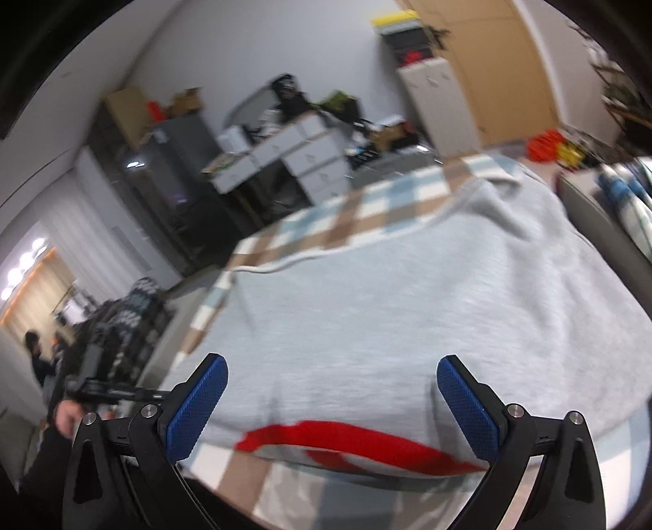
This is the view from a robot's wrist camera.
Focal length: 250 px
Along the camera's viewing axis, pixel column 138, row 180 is 165.0 cm out.
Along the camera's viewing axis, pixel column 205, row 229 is 190.9 cm out.
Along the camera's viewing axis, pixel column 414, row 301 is 20.8 cm out.
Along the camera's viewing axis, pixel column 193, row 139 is 150.8 cm out.
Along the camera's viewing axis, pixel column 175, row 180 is 159.3 cm out.
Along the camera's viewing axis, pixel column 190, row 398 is 7.2 cm out.
